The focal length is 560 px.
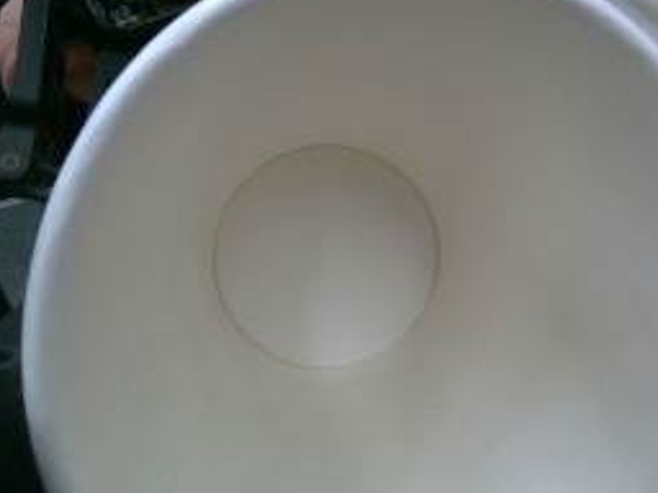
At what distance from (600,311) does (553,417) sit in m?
0.018

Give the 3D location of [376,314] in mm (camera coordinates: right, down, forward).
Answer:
(10, 15, 121)

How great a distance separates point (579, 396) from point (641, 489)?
0.015 meters

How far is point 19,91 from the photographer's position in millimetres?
158

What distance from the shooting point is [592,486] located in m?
0.079

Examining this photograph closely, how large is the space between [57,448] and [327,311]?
0.221 ft

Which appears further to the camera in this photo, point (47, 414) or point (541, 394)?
point (541, 394)

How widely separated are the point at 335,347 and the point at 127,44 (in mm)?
113

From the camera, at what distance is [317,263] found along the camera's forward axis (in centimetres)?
11.9

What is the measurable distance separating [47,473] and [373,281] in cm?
7.4

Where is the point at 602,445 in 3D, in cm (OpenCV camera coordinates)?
(4.0, 2.9, 8.0)

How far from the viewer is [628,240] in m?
0.077

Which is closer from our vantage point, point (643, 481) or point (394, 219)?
point (643, 481)

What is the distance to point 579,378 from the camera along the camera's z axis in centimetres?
8.5

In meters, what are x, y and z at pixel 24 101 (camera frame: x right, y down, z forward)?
(-0.085, -0.041, 0.157)

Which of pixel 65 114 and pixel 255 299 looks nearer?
pixel 255 299

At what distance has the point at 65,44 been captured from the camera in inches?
6.52

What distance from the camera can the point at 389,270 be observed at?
12.0 centimetres

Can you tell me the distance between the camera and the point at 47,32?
16.0 centimetres

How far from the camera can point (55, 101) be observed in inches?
6.39

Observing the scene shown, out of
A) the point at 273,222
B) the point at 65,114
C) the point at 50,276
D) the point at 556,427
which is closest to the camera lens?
the point at 50,276

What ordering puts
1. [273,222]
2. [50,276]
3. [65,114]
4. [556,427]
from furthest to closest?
[65,114], [273,222], [556,427], [50,276]
